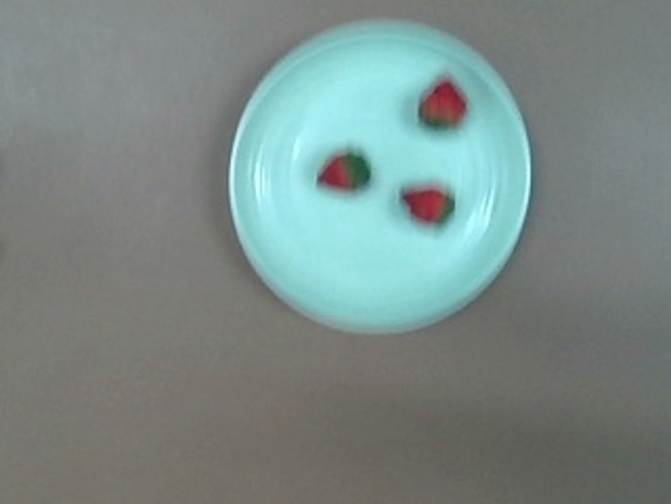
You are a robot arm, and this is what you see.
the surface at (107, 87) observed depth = 0.55 m
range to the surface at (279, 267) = 0.56 m
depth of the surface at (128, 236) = 0.57 m
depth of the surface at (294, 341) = 0.58 m
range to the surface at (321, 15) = 0.56 m
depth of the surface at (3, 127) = 0.55 m
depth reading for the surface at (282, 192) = 0.56 m
